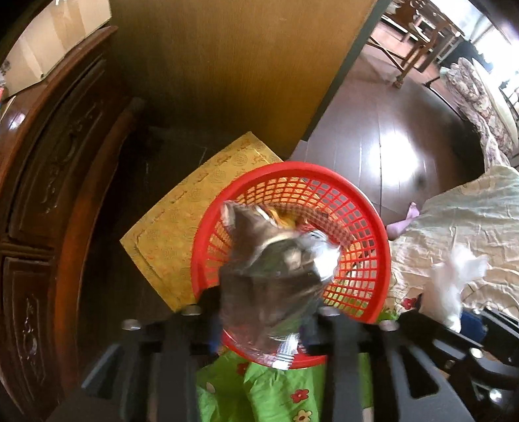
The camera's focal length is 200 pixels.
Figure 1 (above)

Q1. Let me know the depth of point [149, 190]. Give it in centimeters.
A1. 53.3

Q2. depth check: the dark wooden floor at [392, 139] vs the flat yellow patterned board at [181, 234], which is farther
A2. dark wooden floor

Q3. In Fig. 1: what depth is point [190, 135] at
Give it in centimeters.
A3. 59.3

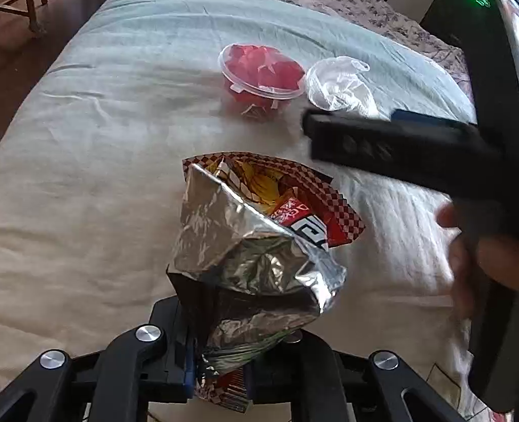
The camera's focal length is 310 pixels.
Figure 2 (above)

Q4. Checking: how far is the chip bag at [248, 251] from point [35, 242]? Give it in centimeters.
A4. 10.8

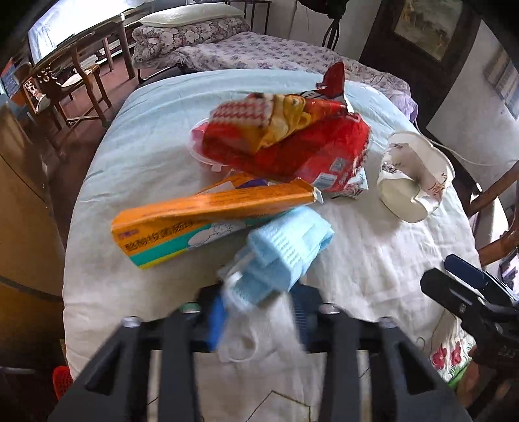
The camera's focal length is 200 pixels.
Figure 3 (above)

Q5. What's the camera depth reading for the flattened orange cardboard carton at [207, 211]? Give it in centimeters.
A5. 9.0

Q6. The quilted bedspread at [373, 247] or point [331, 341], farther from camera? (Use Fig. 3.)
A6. quilted bedspread at [373, 247]

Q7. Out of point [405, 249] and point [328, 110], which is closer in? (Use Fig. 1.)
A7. point [405, 249]

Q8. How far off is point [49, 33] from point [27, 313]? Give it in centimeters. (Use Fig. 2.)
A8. 136.8

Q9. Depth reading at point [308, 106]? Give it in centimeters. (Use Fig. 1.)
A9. 39.7

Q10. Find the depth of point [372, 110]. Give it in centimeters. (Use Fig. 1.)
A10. 77.0

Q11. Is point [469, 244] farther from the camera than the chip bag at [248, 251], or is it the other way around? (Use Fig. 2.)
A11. point [469, 244]

